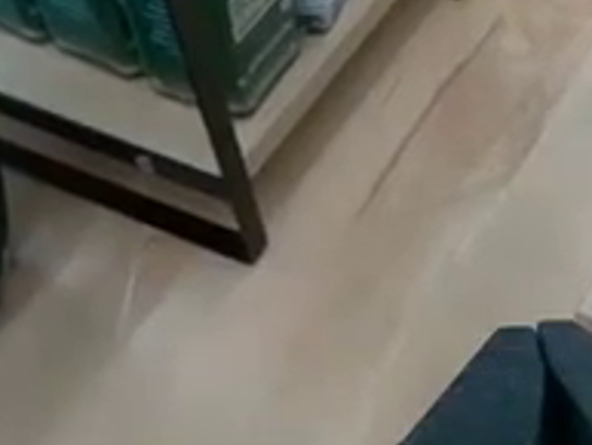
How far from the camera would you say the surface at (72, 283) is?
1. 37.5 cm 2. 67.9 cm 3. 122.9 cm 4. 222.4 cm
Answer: 1.
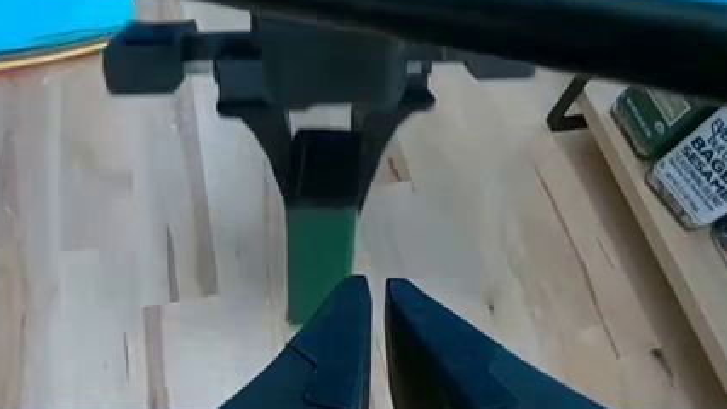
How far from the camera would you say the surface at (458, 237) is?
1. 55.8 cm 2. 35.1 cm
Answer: 2.
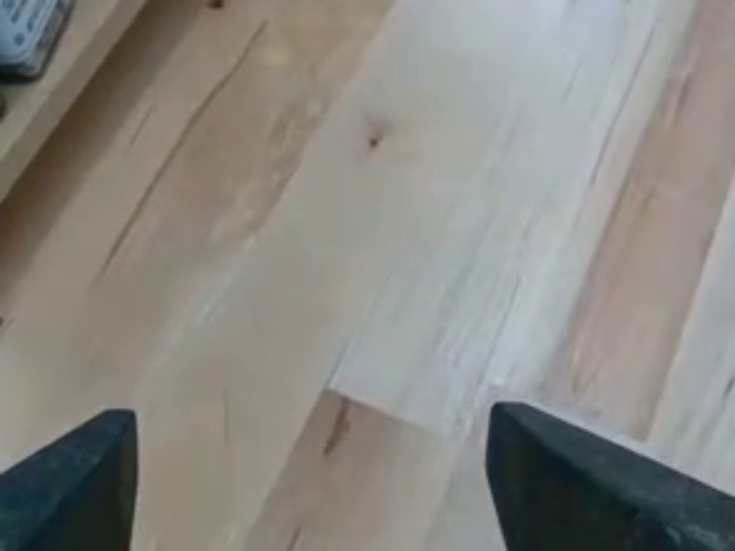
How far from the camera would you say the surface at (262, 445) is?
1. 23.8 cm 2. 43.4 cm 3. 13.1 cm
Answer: 1.
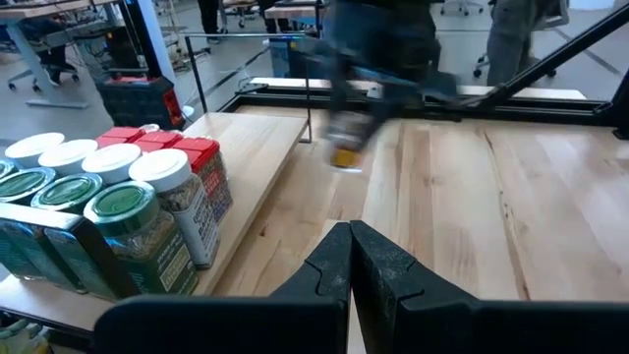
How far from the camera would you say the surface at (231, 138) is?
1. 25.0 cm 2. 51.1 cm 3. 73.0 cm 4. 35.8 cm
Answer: 2.
